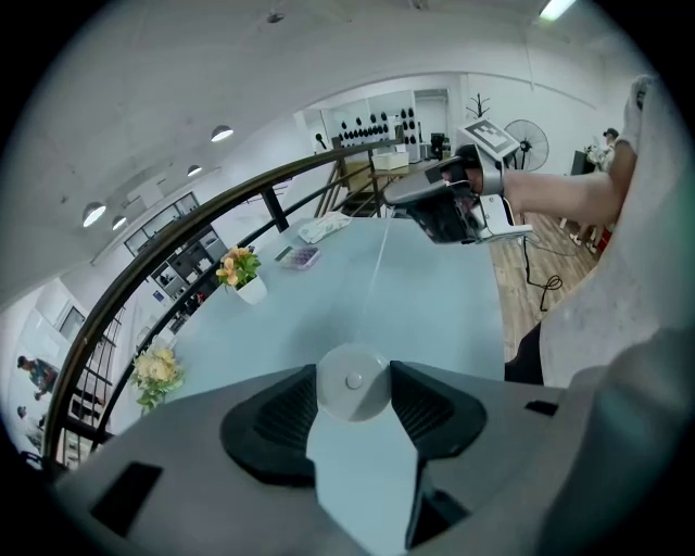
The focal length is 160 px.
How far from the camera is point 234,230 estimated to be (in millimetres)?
4670

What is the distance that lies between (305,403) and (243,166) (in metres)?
6.053

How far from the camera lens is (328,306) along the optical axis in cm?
34.8

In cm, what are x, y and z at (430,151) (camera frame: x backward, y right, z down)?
(-383.6, 237.4, -387.4)

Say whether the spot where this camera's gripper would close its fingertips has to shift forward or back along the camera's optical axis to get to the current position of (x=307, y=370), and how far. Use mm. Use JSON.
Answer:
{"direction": "back", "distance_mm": 24}

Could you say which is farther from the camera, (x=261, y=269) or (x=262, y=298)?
(x=261, y=269)

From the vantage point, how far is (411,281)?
1.152ft

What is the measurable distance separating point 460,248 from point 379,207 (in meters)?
1.828

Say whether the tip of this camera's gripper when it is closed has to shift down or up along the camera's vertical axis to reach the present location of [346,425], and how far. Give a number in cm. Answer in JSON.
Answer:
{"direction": "down", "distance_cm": 14.5}

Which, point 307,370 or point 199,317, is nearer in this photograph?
point 307,370

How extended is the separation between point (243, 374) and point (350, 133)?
5.502 metres

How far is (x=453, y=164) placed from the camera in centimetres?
15.2

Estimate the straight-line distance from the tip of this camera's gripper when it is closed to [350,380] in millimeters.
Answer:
23

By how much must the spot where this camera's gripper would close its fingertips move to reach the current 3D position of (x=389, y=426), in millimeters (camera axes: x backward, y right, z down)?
(-63, 43, 139)

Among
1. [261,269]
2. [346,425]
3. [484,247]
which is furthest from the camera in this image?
[261,269]

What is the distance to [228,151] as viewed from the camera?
3467mm

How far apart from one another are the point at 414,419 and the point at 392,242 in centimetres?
45.9

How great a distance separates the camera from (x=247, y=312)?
386 mm

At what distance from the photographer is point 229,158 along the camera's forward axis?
364.5cm

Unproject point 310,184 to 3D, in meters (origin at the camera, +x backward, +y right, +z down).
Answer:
(-2.658, -0.729, -1.760)

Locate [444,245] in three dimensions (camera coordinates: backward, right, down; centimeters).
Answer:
(-41.8, 26.3, -10.0)

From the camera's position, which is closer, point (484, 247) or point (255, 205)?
point (484, 247)

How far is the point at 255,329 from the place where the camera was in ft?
1.112

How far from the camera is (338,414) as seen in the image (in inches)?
3.37

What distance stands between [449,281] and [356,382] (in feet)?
1.063

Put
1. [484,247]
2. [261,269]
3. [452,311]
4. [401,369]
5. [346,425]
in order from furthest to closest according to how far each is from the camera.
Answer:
[261,269] > [484,247] > [452,311] > [346,425] > [401,369]

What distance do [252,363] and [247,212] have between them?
5842 millimetres
